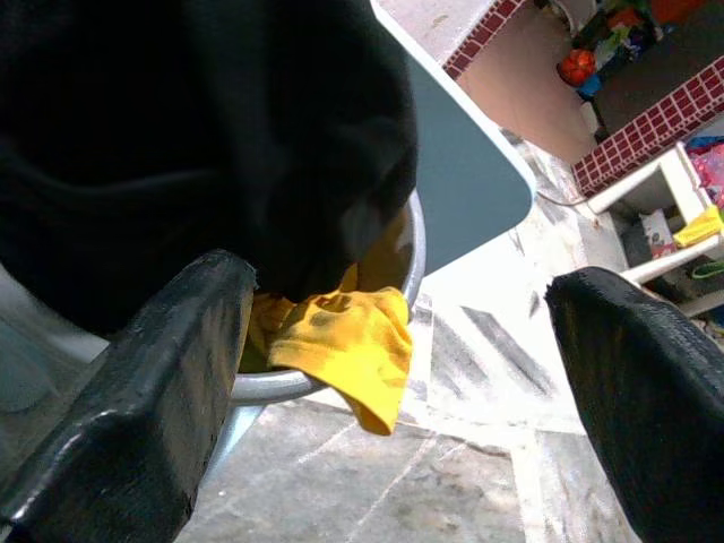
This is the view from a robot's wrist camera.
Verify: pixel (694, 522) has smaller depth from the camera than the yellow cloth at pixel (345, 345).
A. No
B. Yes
B
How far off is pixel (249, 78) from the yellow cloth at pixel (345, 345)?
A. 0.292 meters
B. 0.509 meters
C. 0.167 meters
C
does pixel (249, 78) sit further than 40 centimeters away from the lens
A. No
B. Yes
A
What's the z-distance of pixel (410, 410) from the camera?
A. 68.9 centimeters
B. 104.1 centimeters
B
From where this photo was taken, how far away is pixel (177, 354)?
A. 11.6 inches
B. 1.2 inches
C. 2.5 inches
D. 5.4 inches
C
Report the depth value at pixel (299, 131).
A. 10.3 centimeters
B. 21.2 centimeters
B
